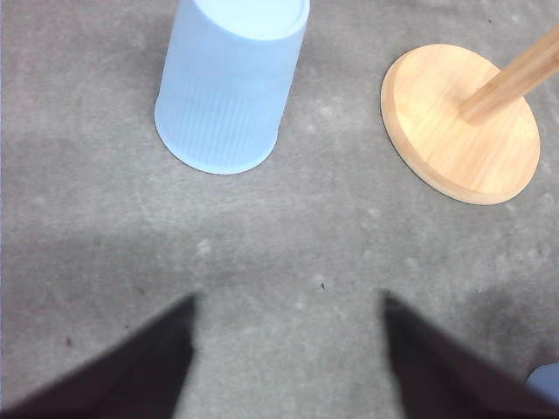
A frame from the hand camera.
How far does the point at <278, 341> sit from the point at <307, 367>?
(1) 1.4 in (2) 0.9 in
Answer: 2
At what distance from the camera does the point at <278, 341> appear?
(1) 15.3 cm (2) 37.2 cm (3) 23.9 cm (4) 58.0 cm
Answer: 3
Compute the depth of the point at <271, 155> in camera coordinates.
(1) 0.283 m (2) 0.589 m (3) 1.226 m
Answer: 1
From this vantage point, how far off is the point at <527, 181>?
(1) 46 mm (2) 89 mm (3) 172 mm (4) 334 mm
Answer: 4
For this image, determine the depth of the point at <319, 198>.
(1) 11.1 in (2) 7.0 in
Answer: 1
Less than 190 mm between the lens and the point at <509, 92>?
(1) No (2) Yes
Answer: 1
